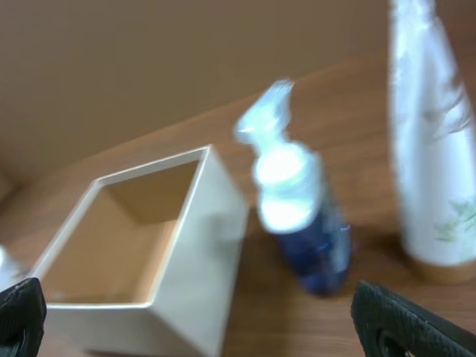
**Would the gripper have to move left or right to meet the white Pantene tube seen at (438, 168)? Reply in plain English.**
To bring the tool in line with the white Pantene tube seen at (438, 168), nudge it right.

**Robot, how far forward along the tool axis is the blue bottle seen at (299, 214) from your fingertips in inches? Reply in plain English.**
To be level with the blue bottle seen at (299, 214), the gripper must still advance 4.7 in.

**In which lateral direction, left or right, does the blue bottle seen at (299, 214) sit relative to the gripper? Reply in plain English.**
Aligning the TCP with the blue bottle seen at (299, 214) requires a shift to the right.

**Along the gripper's pointing direction, how far is the fingertip plane from the white Pantene tube seen at (438, 168) in inches? Reply in plain English.**
Projected onto the approach axis, the distance from the fingertips to the white Pantene tube seen at (438, 168) comes to 3.7 in.

